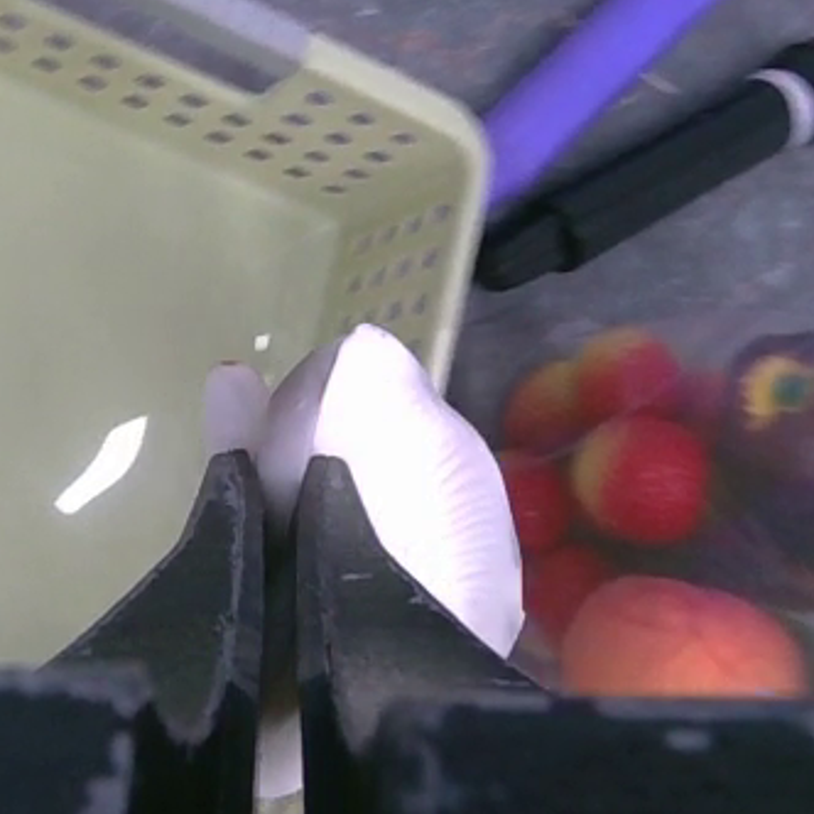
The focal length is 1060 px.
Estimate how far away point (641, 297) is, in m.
0.443
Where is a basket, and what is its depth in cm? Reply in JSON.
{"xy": [6, 182], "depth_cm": 34.1}
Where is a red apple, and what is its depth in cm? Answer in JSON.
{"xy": [641, 467], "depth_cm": 31.2}
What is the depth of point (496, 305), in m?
0.412
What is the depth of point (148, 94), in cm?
32.9
